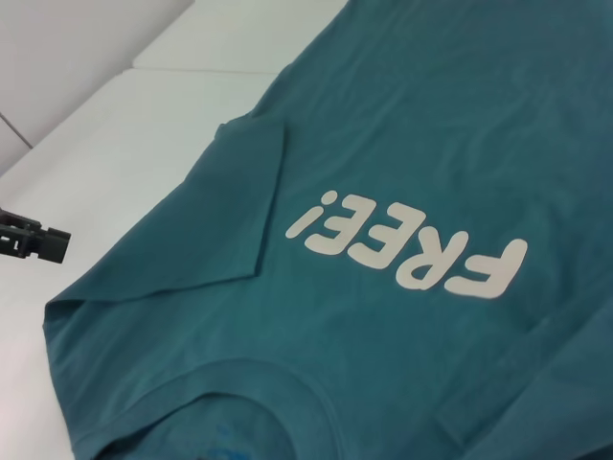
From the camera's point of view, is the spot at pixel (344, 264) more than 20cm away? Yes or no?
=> Yes
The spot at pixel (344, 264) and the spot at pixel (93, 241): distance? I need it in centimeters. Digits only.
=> 27.0
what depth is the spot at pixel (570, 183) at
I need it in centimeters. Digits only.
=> 33.3
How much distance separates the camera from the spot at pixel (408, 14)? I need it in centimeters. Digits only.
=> 54.4
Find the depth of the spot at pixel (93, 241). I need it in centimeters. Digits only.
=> 52.7
